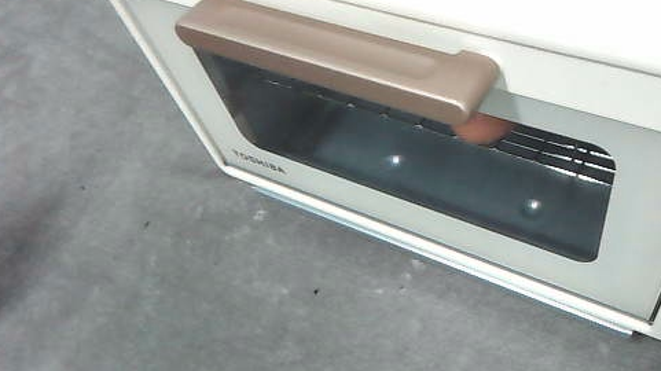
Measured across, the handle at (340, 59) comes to 2.6 centimetres.
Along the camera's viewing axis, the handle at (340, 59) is 23.2 centimetres out.
